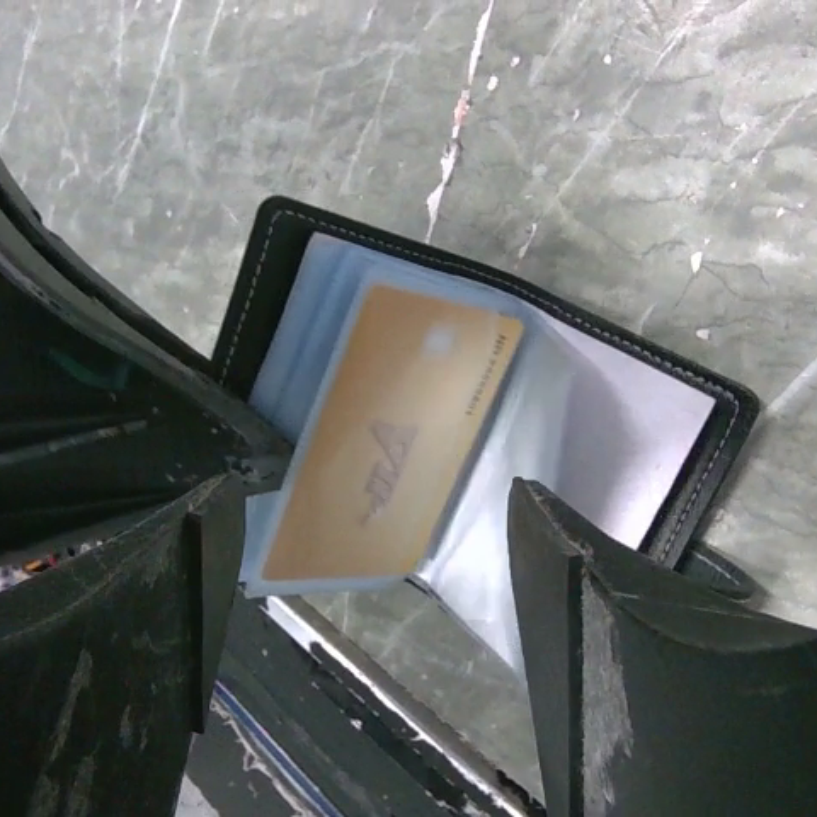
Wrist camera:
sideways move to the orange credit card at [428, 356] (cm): 1.2 right
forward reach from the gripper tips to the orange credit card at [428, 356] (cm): 4.8
